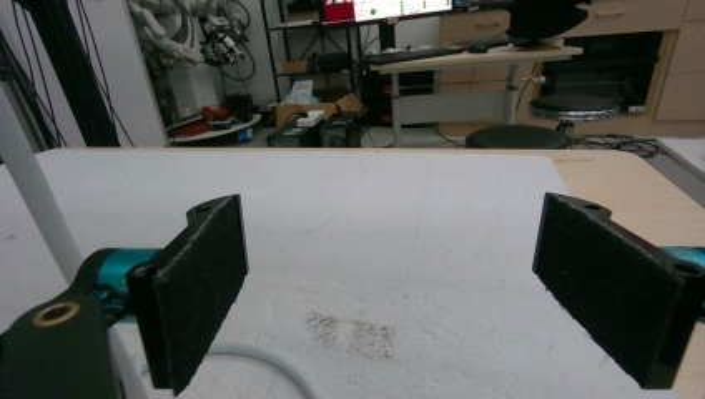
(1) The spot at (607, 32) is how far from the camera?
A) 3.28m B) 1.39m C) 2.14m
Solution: C
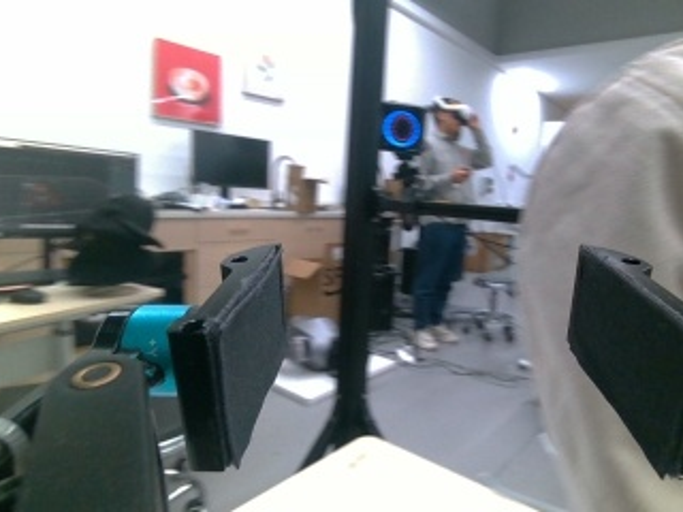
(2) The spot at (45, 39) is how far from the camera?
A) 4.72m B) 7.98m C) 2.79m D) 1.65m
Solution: C
